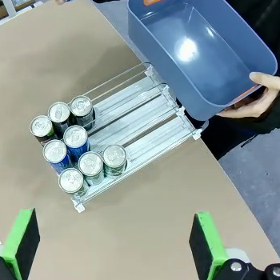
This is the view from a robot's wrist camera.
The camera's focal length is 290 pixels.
**Question:** Is the spot at (33,191) in excess of 200 centimetres from the lens? Write 1 for yes and 0 for no.
**Answer:** 0

**Question:** Is the dispenser at (150,118) in excess of 110 centimetres from the lens? Write 1 for yes and 0 for no.
**Answer:** 0

**Question:** Is the spot at (22,133) in excess of 50 centimetres from the lens? Write 1 for yes and 0 for no.
**Answer:** 1

**Question:** Is the spot at (37,56) in excess of 100 centimetres from the lens? Write 1 for yes and 0 for no.
**Answer:** 0

**Question:** Is the spot at (253,228) in excess of 100 centimetres from the lens? Write 1 for yes and 0 for no.
**Answer:** 0

**Question:** Is the spot at (204,53) in excess of 150 centimetres from the lens? Write 1 for yes and 0 for no.
**Answer:** 0

**Question:** How far is the spot at (253,228) located from the dispenser at (150,118)? Use centimeters.
**Answer:** 40.9 centimetres.

